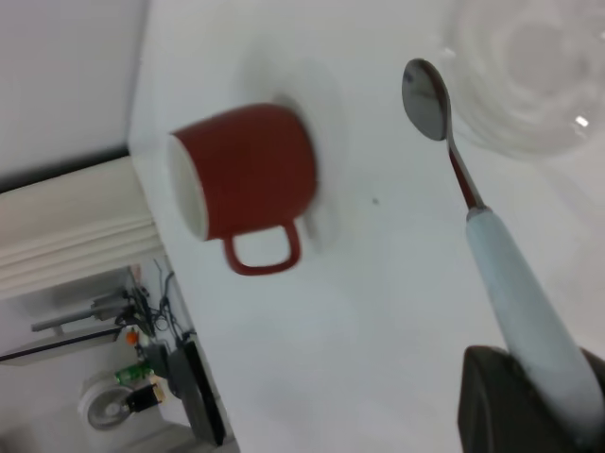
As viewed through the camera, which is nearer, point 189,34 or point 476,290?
point 476,290

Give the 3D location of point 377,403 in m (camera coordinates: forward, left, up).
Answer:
(0.437, -0.061, -0.130)

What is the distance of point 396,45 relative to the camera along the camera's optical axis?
0.298m

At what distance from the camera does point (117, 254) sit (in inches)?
38.06

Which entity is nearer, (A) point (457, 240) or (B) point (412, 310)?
(A) point (457, 240)

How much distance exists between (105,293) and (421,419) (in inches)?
73.36

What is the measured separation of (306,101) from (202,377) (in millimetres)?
1073

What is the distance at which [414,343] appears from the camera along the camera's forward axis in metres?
0.365

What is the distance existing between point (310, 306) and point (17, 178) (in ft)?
2.226

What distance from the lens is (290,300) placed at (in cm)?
53.2

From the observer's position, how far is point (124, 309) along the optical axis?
2.038 m

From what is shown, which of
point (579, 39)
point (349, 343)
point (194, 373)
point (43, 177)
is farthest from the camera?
point (194, 373)

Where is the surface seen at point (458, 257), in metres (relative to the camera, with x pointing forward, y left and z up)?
(0.303, -0.084, -0.013)

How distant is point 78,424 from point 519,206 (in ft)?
9.390

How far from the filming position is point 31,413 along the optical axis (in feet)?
8.731

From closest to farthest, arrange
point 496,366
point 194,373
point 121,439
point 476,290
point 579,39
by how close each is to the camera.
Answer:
point 496,366
point 579,39
point 476,290
point 194,373
point 121,439

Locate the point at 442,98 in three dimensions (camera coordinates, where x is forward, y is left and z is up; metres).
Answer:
(0.182, -0.046, 0.042)

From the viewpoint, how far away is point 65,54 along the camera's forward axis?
0.692 m

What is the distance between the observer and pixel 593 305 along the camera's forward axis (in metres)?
0.237

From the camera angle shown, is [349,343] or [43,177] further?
[43,177]

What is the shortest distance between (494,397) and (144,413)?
295.0 centimetres

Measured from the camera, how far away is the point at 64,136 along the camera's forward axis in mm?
879

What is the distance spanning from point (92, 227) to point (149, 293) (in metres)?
0.844
